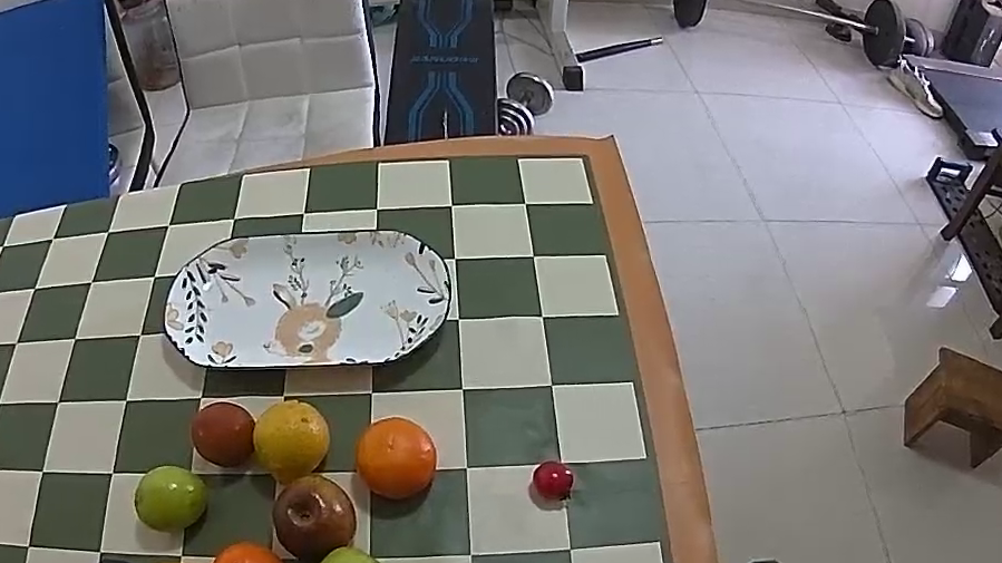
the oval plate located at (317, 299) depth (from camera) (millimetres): 670
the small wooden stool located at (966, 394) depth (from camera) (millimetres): 1182
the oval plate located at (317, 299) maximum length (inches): 11.2
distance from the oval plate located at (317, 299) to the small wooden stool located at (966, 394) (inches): 54.5
